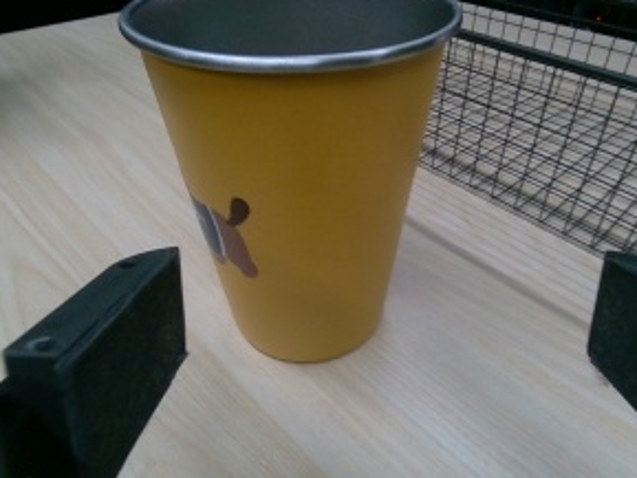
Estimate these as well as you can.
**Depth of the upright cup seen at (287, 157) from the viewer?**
Close to 10.8 centimeters.

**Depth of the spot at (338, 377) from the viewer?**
Close to 16.6 centimeters.

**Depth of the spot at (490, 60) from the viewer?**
Close to 40.3 centimeters.

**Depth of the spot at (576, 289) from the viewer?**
Close to 19.7 centimeters.

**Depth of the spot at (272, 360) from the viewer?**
Close to 17.3 centimeters.

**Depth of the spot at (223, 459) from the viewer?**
Close to 14.5 centimeters.

